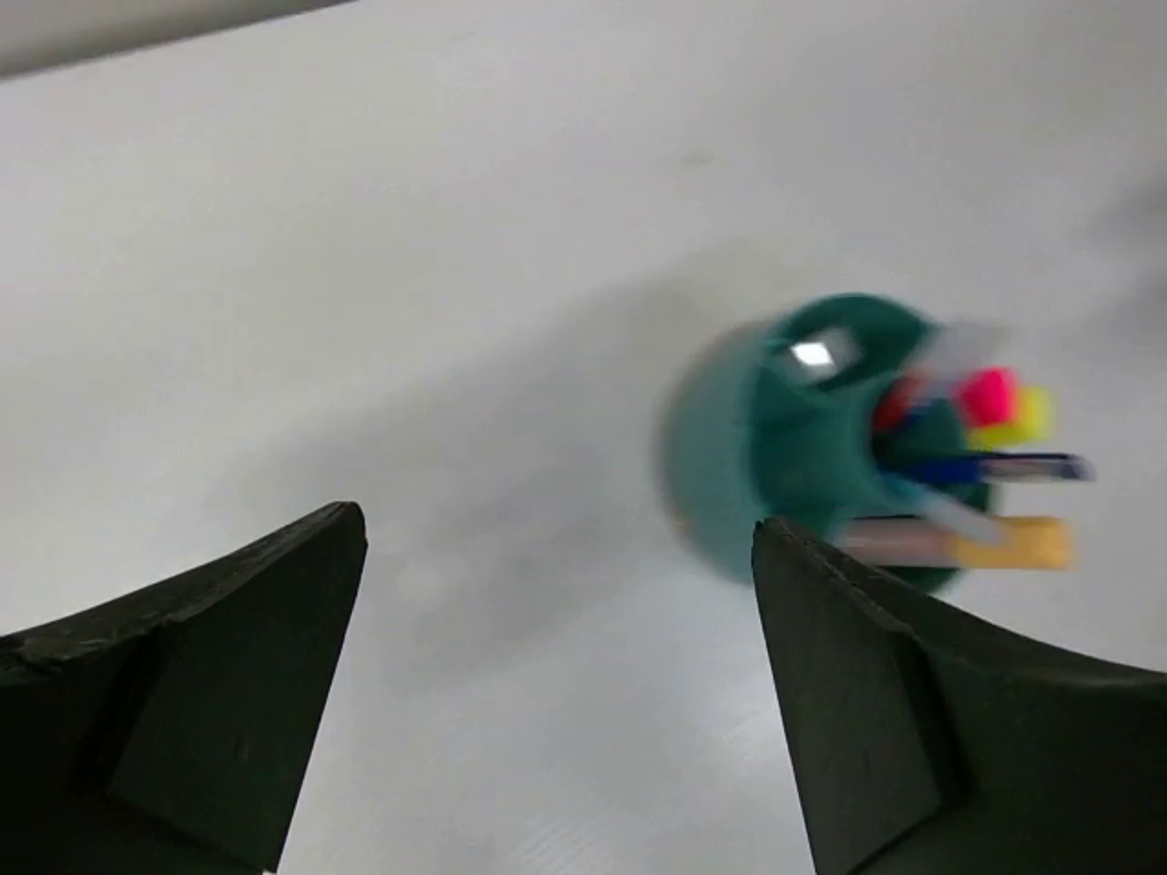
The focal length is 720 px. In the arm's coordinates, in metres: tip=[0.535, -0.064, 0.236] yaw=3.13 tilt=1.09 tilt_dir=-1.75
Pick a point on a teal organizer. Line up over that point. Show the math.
Teal organizer: pixel (763, 445)
Where the gripper would land: (441, 553)
Error right in the image ≈ 0.150 m
Error up in the image ≈ 0.054 m
Image right, in the arm's axes = (cos(yaw), sin(yaw)) = (cos(3.13), sin(3.13)) = (-1.000, 0.012)
Image up, in the arm's axes = (-sin(yaw), cos(yaw)) = (-0.012, -1.000)
Move = error right * image right + error up * image up = 0.150 * (-1.000, 0.012) + 0.054 * (-0.012, -1.000) = (-0.151, -0.052) m
Goal = tip + move = (0.535, -0.064) + (-0.151, -0.052) = (0.384, -0.116) m
Length of the move = sqrt((-0.151)^2 + (-0.052)^2) = 0.160 m
Lined up already (within 0.02 m)? 0.160 >= 0.02, so no
